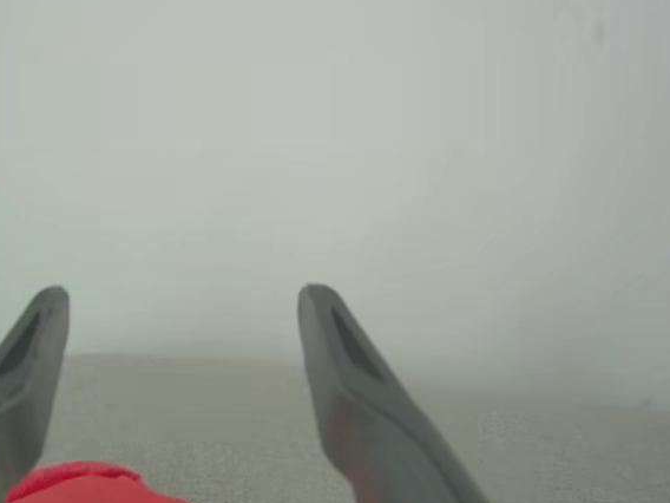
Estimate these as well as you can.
What's the distance between the point at <217, 194> and the point at <602, 220>? Measure in cm.
Answer:
Approximately 33.7 centimeters
Which has the larger depth value, the point at <18, 464> or the point at <310, 215>?
Answer:
The point at <310, 215>
Between the point at <602, 220> and the point at <136, 4>, what's closest to the camera?
Answer:
The point at <136, 4>
Estimate the distance that separates the point at <540, 223> and the point at <18, 464>. Measure in cm.
Answer:
Approximately 54.7 centimeters
